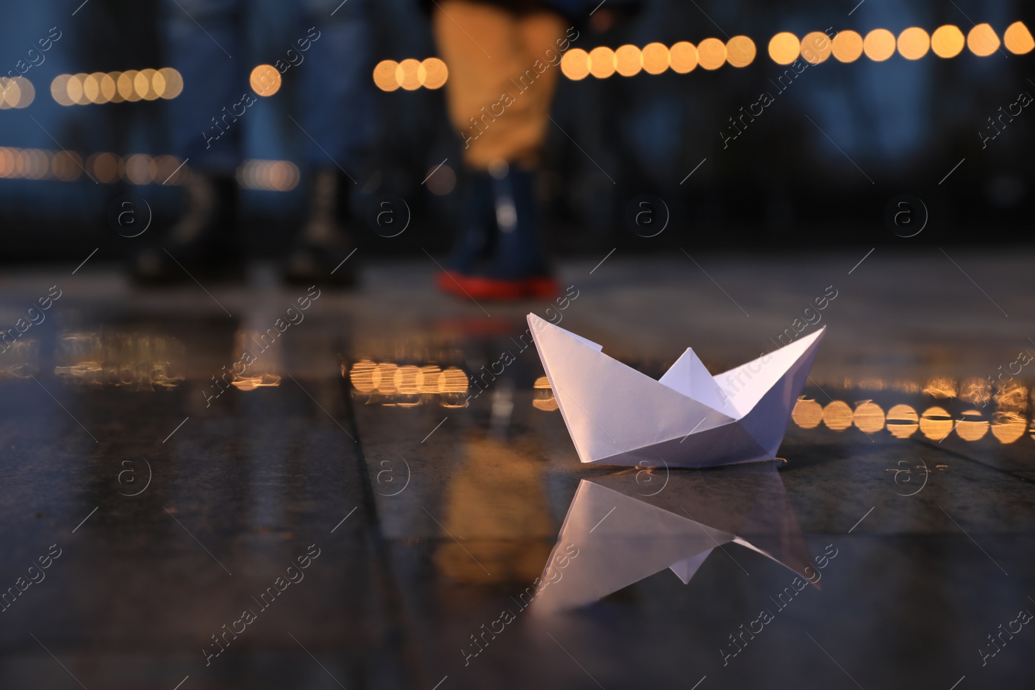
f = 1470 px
Estimate the camera's range to the black boot at pixel (x=323, y=237). Use a full sentence.
The depth of the black boot at pixel (x=323, y=237) is 2.12 m.

The white paper boat at pixel (x=671, y=403) closer than 2 m to the lens? True or false?
true

Pick the nearer of pixel (x=516, y=249) and pixel (x=861, y=47). Use a full sentence.
Between pixel (x=516, y=249) and pixel (x=861, y=47), the one more in the foreground is pixel (x=516, y=249).

Would you say pixel (x=8, y=591) or pixel (x=535, y=267) is farther from the camera? Use a full sentence.
Comparing pixel (x=8, y=591) with pixel (x=535, y=267), the object at greater depth is pixel (x=535, y=267).

I'd like to know the distance between pixel (x=516, y=249) and the black boot at pixel (x=323, y=237). Use a full sentence.
A straight line from pixel (x=516, y=249) to the black boot at pixel (x=323, y=237) would be 0.32 m long.

Q: distance between the white paper boat at pixel (x=671, y=403) and pixel (x=861, y=47)? Use a full sentence.
Measured in 3D, the distance from the white paper boat at pixel (x=671, y=403) to pixel (x=861, y=47) is 2.19 m.

